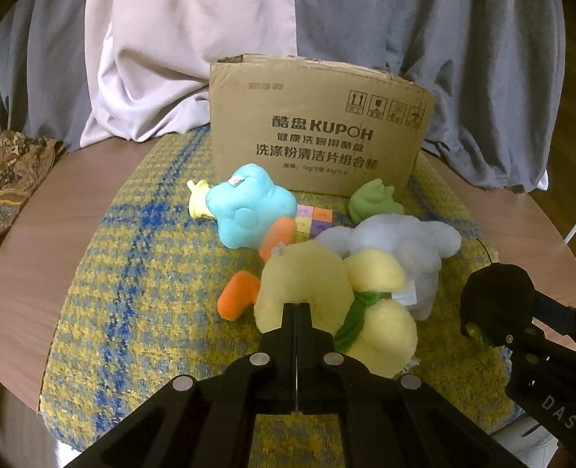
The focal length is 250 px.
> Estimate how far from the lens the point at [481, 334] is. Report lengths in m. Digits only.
0.118
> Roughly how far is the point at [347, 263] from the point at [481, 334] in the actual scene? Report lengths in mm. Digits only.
109
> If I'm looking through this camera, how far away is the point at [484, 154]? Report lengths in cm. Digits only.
39.0
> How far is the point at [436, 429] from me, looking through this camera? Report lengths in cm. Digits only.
4.4
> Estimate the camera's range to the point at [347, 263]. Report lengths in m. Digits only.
0.156
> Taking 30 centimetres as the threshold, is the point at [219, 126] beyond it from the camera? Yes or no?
No.
